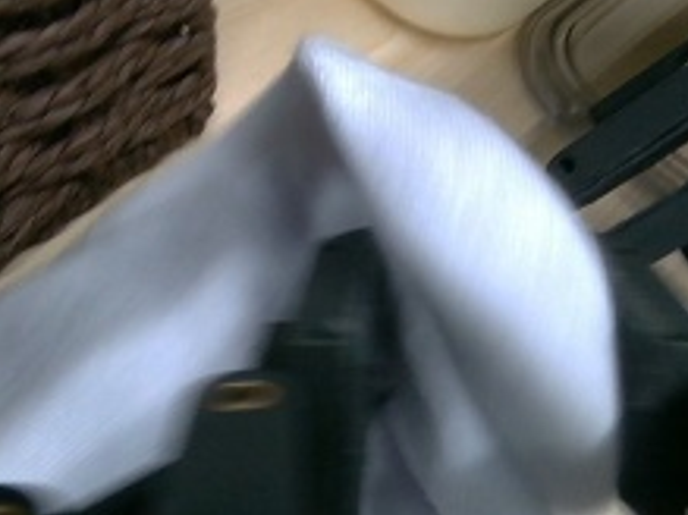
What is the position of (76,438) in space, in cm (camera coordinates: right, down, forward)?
(-3.5, 2.4, 9.6)

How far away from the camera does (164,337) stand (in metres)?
0.099

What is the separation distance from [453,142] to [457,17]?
0.354 ft

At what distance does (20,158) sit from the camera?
11.5 cm

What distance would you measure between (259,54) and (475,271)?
0.353ft

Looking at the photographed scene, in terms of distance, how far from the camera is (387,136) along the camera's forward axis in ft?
0.258

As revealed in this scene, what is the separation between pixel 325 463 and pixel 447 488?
0.071 feet

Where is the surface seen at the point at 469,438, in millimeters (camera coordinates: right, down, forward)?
(15, 22, 82)

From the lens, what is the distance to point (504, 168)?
0.081m

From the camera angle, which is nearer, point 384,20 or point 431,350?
point 431,350

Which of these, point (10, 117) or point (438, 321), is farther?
point (10, 117)

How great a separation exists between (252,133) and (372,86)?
2.9cm

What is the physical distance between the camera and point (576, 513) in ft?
0.262

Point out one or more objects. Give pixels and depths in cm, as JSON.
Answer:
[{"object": "sock", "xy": [453, 306], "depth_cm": 7.7}]

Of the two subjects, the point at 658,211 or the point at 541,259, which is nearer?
the point at 541,259

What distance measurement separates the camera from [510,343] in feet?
0.246

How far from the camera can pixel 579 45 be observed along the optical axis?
179 millimetres

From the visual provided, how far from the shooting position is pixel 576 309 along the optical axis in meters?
0.075
